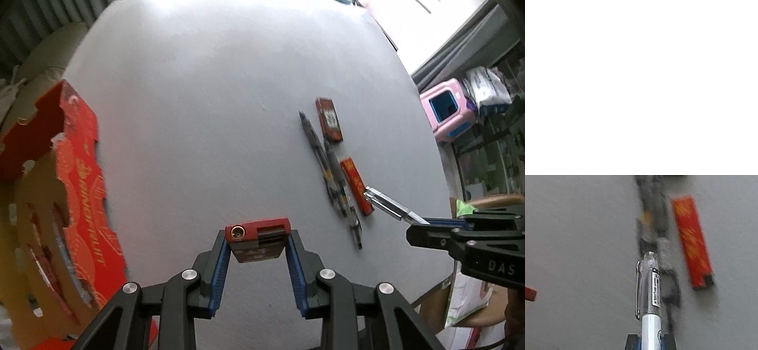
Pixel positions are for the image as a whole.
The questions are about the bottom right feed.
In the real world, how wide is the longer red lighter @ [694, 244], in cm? 1.9
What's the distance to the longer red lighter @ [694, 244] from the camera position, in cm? 19.0
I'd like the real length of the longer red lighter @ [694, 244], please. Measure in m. 0.075
